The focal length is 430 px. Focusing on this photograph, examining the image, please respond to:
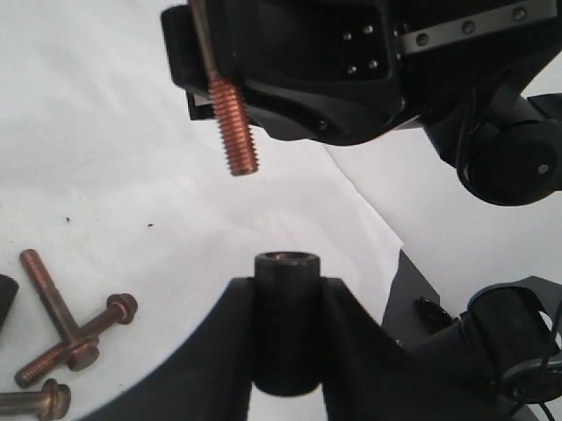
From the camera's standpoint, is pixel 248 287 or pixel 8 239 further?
pixel 8 239

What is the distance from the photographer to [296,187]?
557mm

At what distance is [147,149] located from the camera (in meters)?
0.378

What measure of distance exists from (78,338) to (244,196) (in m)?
0.246

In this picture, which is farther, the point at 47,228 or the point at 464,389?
the point at 464,389

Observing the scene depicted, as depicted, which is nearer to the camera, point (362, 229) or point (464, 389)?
point (464, 389)

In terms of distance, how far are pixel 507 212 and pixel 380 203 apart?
0.631 ft

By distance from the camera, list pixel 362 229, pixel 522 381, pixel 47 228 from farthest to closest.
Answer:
pixel 362 229
pixel 522 381
pixel 47 228

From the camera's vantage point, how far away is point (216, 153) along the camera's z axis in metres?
0.459

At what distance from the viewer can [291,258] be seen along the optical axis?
0.355 feet

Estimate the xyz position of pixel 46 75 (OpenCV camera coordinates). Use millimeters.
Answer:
(-183, -91, 342)

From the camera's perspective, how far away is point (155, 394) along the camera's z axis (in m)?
0.066

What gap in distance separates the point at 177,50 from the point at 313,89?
0.042 m

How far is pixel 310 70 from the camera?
5.39 inches

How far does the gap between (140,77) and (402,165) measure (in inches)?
17.50

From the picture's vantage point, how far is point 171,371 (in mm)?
73

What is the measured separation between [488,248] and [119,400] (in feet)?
2.382

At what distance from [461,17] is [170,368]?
0.134 m

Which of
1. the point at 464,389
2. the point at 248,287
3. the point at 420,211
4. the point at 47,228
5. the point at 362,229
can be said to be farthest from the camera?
the point at 420,211

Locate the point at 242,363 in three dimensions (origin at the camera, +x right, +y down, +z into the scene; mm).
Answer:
(-8, 35, 90)

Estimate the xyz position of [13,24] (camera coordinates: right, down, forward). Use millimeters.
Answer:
(-214, -133, 348)

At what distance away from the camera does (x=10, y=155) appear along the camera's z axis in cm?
27.5

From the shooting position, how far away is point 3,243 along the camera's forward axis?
239 millimetres
